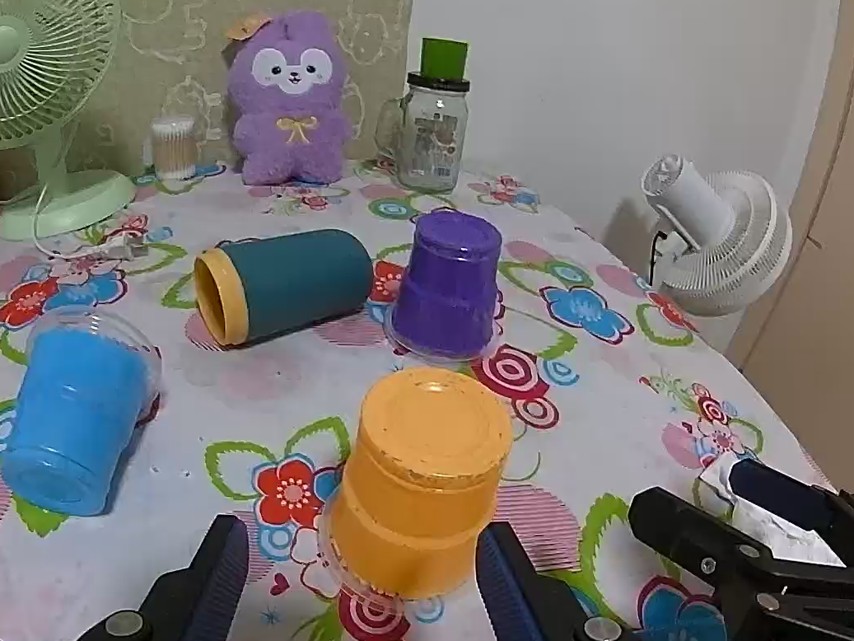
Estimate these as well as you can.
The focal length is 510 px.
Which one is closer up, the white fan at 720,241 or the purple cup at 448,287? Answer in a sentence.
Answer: The white fan at 720,241 and the purple cup at 448,287 differ in depth, and the closer of them is the purple cup.
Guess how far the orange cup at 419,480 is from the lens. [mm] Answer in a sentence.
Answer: From the lens, the orange cup at 419,480 is about 154 mm away.
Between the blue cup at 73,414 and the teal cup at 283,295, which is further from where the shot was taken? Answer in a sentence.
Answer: Of the teal cup at 283,295 and the blue cup at 73,414, the camera is farther from the teal cup.
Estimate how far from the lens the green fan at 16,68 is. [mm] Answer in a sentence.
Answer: Seen from the camera, the green fan at 16,68 lies at a depth of 288 mm.
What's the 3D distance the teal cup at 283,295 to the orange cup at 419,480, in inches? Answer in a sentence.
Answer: The 3D distance between the teal cup at 283,295 and the orange cup at 419,480 comes to 7.2 in.
